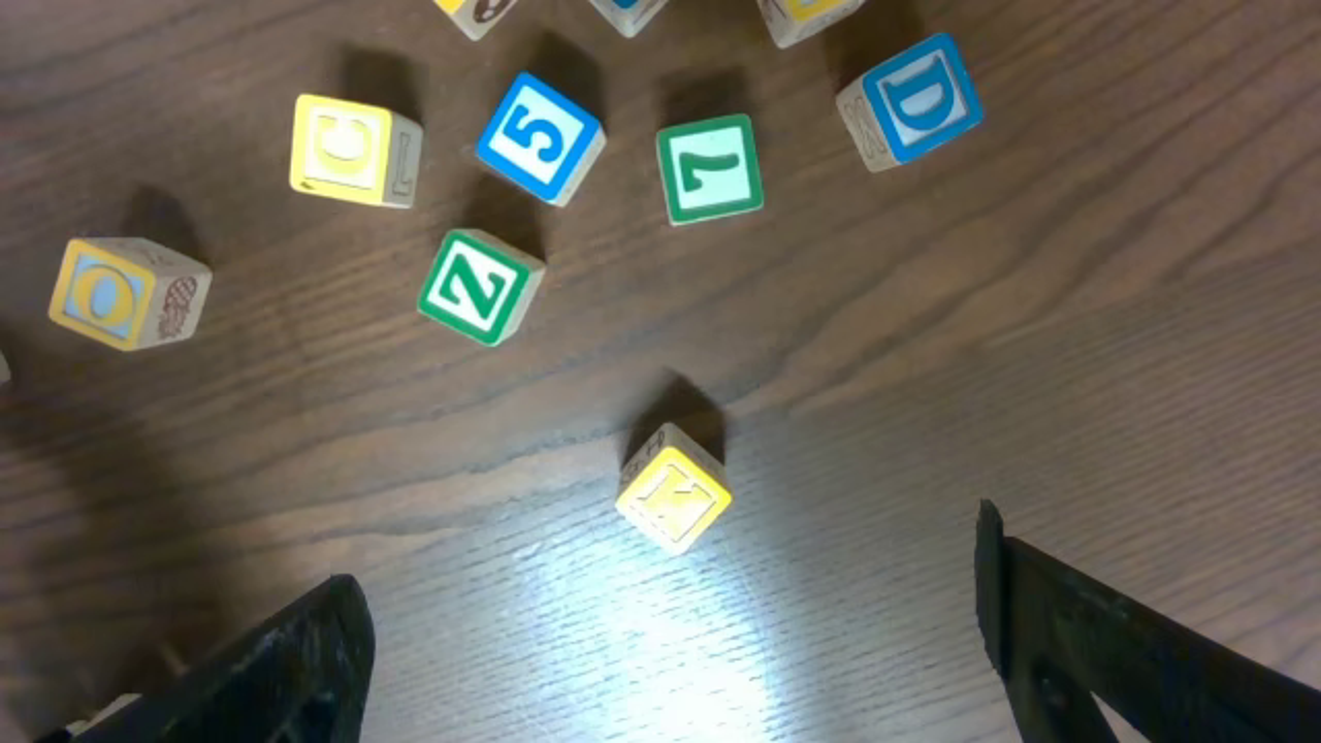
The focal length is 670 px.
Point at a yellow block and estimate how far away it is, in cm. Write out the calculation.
Location: (671, 504)
Edges: (646, 531), (703, 468)
Size in pixels = sqrt((703 - 646)^2 + (531 - 468)^2) = 85 px
Actual size ≈ 3.0 cm
Distance = focal length * actual size / size in pixels = 670 * 3.0 / 85 = 23.6 cm
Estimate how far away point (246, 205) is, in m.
0.246
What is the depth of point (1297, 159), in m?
0.243
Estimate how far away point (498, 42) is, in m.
0.236
